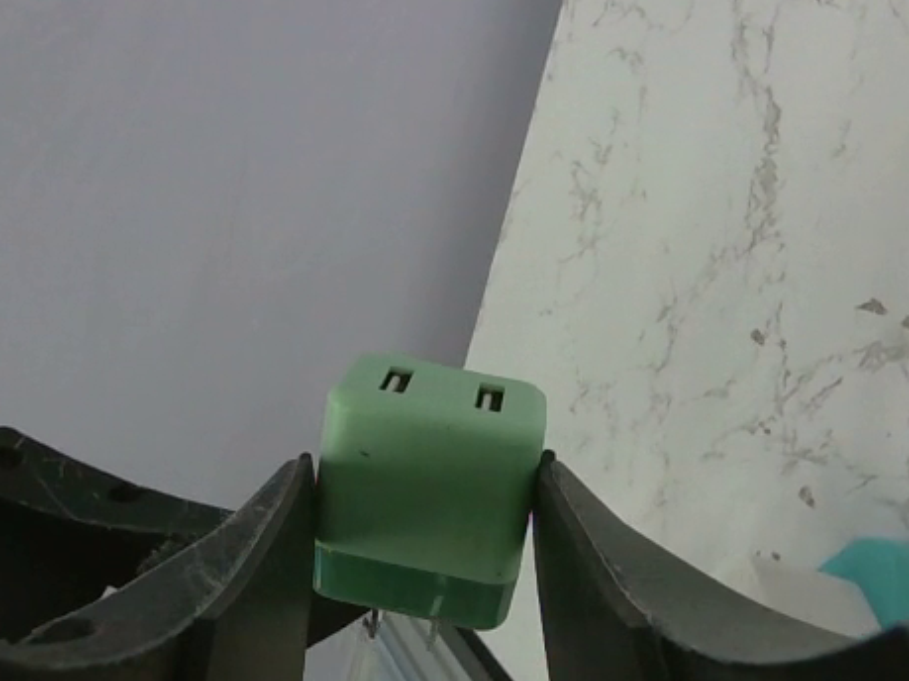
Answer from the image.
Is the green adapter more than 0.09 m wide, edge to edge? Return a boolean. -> false
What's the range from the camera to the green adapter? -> I'd estimate 0.14 m.
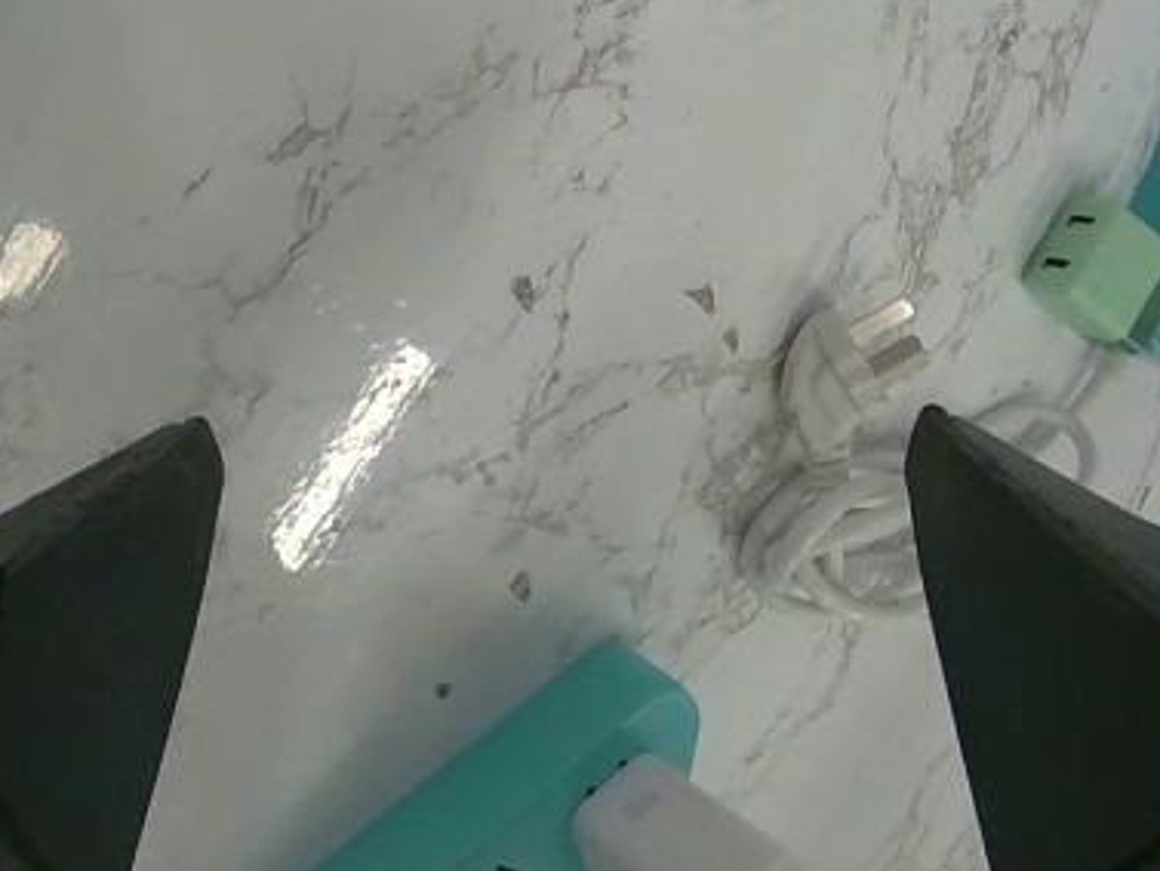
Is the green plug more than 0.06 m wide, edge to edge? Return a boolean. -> false
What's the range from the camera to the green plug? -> I'd estimate 0.42 m.
